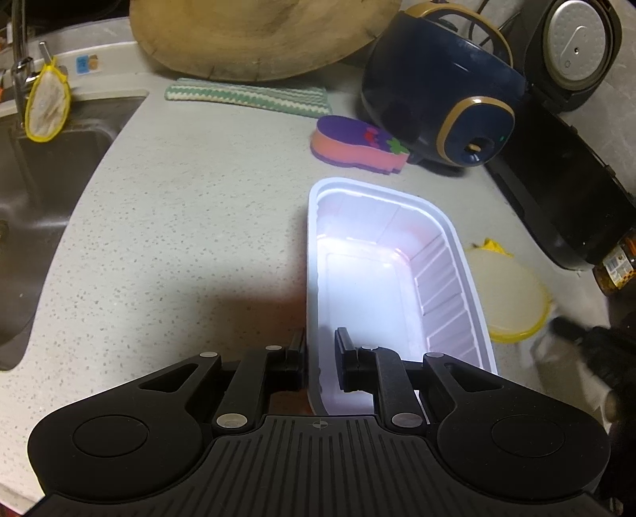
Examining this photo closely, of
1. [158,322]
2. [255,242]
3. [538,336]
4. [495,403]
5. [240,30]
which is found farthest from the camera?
[240,30]

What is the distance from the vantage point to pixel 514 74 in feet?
0.786

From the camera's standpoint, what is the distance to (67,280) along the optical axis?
162mm

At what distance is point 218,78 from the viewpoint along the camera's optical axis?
1.161 ft

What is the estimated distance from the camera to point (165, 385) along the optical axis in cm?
7.2

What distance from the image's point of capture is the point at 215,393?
79mm

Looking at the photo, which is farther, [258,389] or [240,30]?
[240,30]

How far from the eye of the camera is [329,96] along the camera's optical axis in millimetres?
438

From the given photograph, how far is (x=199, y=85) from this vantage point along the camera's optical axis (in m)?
0.334

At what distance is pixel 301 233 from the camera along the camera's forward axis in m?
0.248

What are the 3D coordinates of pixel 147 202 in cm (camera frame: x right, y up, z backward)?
(-14.8, 5.2, -22.2)

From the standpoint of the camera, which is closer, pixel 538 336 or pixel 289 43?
pixel 538 336

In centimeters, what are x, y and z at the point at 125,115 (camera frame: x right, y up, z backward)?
(-27.3, 20.7, -31.5)

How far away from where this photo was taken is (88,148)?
12.35 inches

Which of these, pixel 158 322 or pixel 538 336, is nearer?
pixel 158 322

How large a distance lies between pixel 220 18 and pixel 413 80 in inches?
10.95

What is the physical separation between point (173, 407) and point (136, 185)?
0.239 meters

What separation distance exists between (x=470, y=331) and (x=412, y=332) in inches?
1.90

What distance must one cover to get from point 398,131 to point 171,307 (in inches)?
12.50

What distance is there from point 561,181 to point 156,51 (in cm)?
61.5

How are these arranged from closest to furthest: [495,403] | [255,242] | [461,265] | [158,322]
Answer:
[495,403]
[158,322]
[461,265]
[255,242]

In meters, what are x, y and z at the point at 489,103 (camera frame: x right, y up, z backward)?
(0.191, 0.178, -0.259)

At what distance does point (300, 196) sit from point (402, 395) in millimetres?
229
